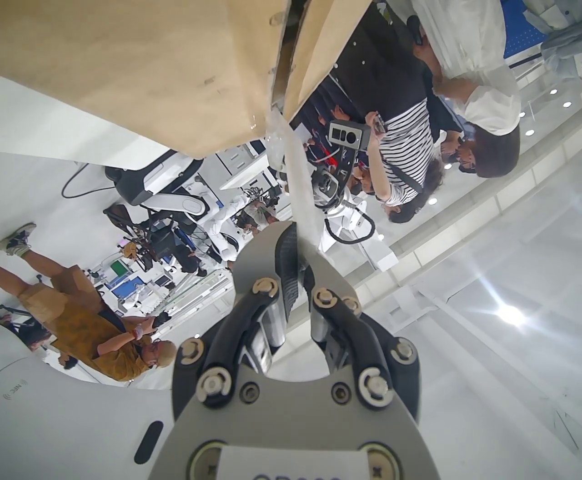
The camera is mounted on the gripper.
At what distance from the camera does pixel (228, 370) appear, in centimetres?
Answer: about 6.4 centimetres
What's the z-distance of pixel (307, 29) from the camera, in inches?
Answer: about 4.9 inches
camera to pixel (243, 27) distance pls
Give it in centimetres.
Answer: about 10.1 centimetres
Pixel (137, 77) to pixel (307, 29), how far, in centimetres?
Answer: about 9.9 centimetres
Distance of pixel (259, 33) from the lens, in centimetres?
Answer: about 11.1 centimetres
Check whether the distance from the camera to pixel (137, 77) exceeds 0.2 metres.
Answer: no
